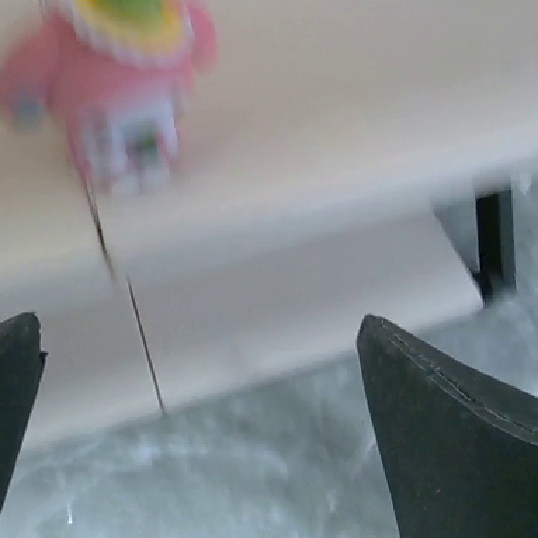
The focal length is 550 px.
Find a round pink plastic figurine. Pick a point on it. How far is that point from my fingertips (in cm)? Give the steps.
Where the fingertips would meet: pixel (199, 328), depth ~ 14.9 cm
Round pink plastic figurine: pixel (113, 58), depth ~ 12.3 cm
Forward = object depth - fingertip depth = 12.3 - 14.9 = -2.6 cm
Right of the fingertips ~ -1.8 cm
Down from the fingertips ~ -6.4 cm
Distance = sqrt(forward**2 + right**2 + down**2) = sqrt((-2.6)**2 + (-1.8)**2 + (-6.4)**2) = 7.1 cm
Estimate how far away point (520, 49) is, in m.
0.20
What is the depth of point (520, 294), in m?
0.41
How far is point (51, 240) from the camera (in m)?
0.16
